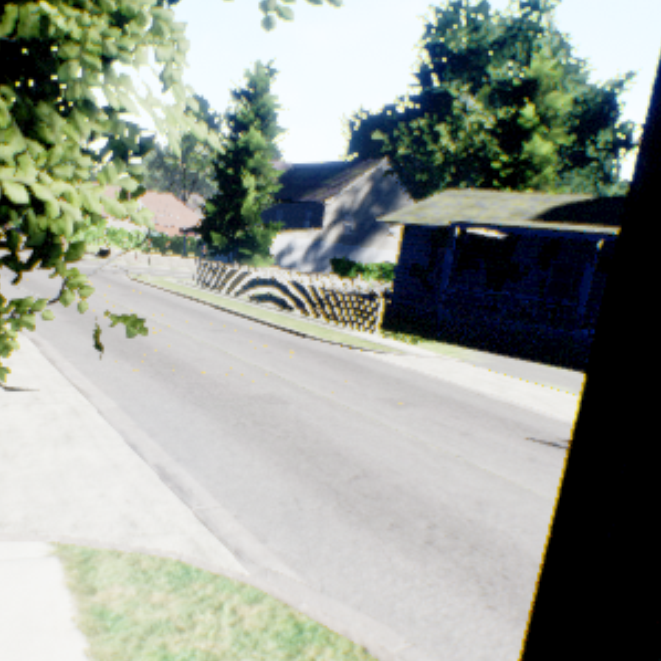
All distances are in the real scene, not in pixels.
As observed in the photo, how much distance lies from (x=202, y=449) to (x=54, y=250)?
7024 millimetres

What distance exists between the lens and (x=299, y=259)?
6279 cm

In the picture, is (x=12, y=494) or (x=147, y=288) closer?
(x=12, y=494)

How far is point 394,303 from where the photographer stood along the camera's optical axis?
36390 mm

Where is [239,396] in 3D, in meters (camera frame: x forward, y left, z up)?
(12.15, 1.61, -1.17)

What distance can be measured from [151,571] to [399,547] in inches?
102

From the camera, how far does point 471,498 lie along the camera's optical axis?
878 centimetres

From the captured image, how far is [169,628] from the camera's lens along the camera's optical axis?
444cm

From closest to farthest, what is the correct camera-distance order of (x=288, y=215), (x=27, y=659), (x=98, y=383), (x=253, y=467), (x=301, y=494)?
(x=27, y=659)
(x=301, y=494)
(x=253, y=467)
(x=98, y=383)
(x=288, y=215)

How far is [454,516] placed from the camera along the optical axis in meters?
8.03

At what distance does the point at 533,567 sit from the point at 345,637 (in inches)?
110

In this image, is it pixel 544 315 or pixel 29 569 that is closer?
pixel 29 569

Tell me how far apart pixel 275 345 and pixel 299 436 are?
8.97 metres

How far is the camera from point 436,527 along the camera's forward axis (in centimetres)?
757

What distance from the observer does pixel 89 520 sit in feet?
19.4

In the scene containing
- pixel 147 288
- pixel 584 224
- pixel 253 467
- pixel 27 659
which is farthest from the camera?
pixel 147 288

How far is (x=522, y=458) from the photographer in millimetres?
11218

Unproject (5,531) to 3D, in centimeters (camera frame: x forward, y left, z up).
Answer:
(535, 266, -166)

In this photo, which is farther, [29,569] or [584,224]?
[584,224]

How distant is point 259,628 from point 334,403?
27.3 ft

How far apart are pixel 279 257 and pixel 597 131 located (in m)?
39.0

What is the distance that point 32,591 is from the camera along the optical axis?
4.49 m

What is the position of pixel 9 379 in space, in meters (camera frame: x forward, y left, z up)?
(10.29, 5.00, -0.77)
